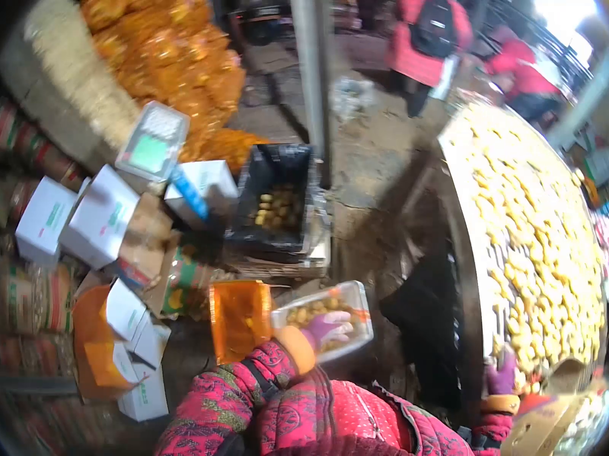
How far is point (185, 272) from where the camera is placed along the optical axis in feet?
3.612

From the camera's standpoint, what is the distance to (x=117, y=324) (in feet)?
2.833

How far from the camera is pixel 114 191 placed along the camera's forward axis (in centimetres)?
85.4

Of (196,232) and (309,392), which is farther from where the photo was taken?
(196,232)

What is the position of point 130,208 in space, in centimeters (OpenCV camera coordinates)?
(-87.3, -10.1, 93.4)

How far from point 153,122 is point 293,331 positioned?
24.75 inches

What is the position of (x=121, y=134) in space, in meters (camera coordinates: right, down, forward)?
(-0.863, -0.443, 0.787)

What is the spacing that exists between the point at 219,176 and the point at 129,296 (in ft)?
2.677

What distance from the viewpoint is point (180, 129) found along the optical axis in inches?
22.26

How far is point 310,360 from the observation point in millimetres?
395

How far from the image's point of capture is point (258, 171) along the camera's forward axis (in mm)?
898

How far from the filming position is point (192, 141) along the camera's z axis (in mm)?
1488

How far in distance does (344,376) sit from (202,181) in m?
1.344

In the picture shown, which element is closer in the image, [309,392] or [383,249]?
[309,392]

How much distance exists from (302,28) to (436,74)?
1.388 metres

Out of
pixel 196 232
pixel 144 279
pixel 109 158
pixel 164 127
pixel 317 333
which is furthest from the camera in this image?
pixel 196 232

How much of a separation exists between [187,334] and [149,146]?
47.58 inches

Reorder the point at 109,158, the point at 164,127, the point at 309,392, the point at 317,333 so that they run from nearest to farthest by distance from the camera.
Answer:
the point at 309,392, the point at 317,333, the point at 164,127, the point at 109,158

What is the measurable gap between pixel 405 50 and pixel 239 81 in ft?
4.808

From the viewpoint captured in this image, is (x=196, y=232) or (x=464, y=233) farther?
(x=196, y=232)

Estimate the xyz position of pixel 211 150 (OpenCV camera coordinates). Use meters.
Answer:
(-0.609, -0.507, 1.397)

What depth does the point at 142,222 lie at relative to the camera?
103.6 centimetres

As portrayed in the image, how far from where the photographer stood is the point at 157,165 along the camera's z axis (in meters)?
0.489
